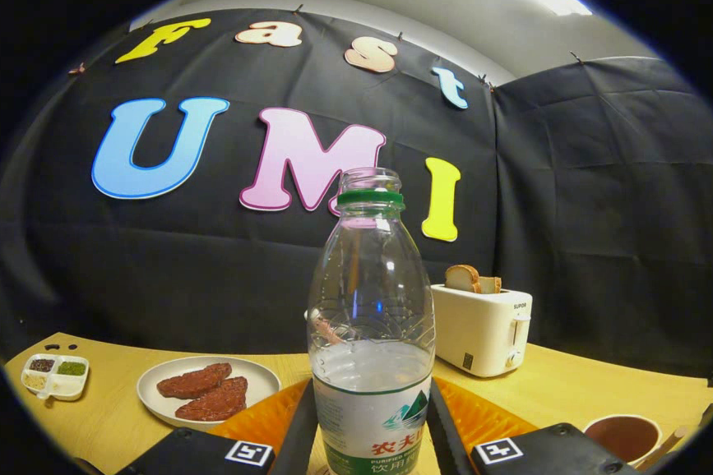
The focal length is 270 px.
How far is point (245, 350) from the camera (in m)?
0.485
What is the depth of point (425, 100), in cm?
74.5
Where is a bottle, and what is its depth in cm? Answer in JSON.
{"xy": [371, 308], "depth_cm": 10.1}
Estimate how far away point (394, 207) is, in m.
0.113
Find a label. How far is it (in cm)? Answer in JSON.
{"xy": [371, 421], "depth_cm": 9.8}
